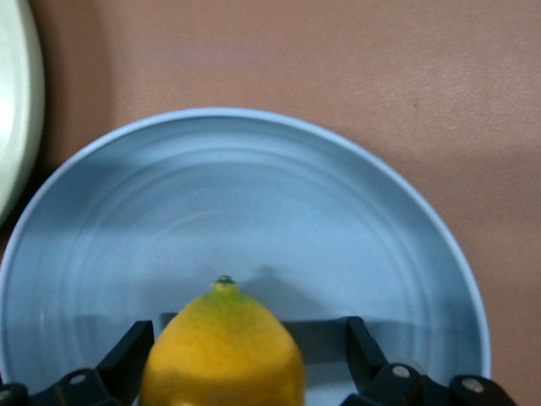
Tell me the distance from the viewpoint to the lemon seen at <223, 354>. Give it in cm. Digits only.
10.4

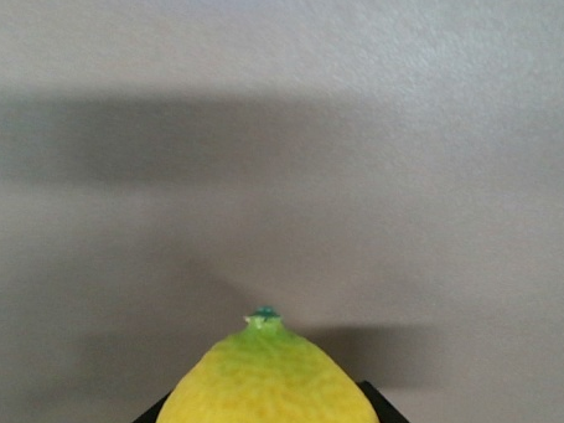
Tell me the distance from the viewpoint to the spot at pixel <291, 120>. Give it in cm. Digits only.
16.0

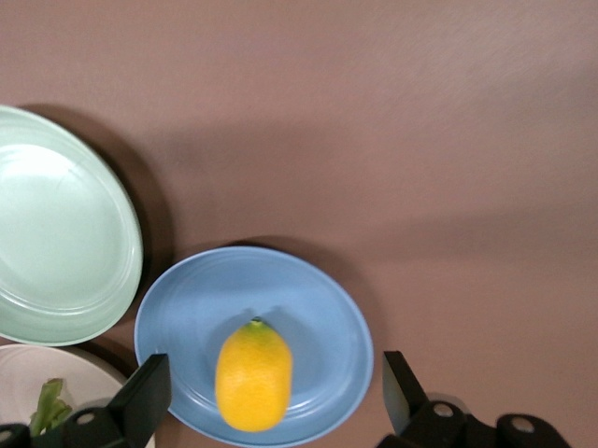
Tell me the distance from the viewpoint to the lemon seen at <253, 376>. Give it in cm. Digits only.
26.1

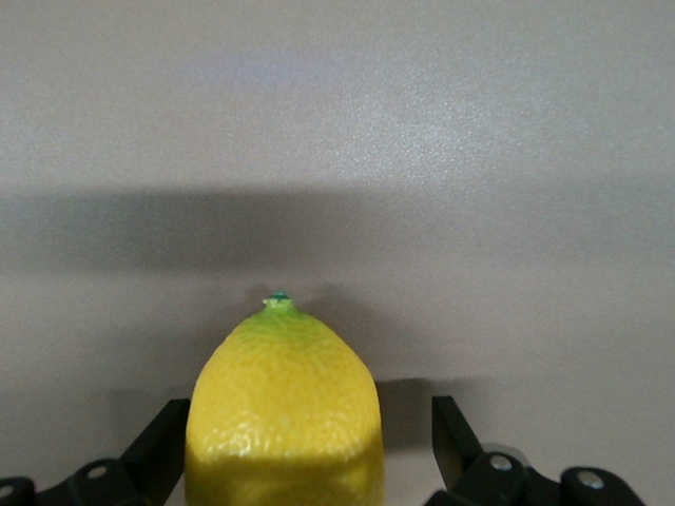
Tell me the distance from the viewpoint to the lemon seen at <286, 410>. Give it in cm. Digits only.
10.0

